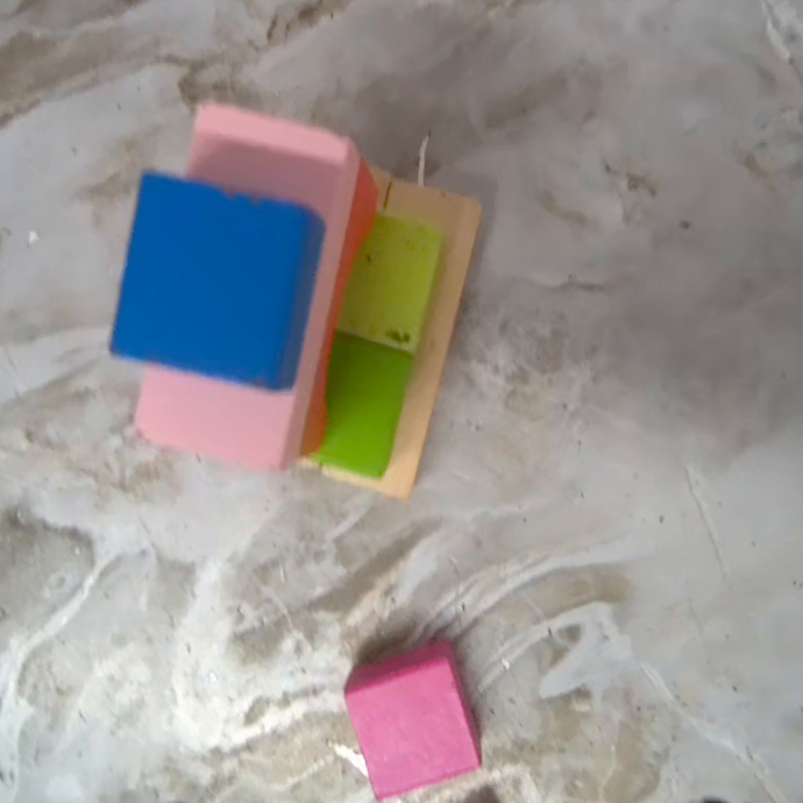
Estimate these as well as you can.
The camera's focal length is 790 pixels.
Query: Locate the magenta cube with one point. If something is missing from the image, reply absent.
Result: (414,717)
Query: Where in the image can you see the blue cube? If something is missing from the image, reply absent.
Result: (217,295)
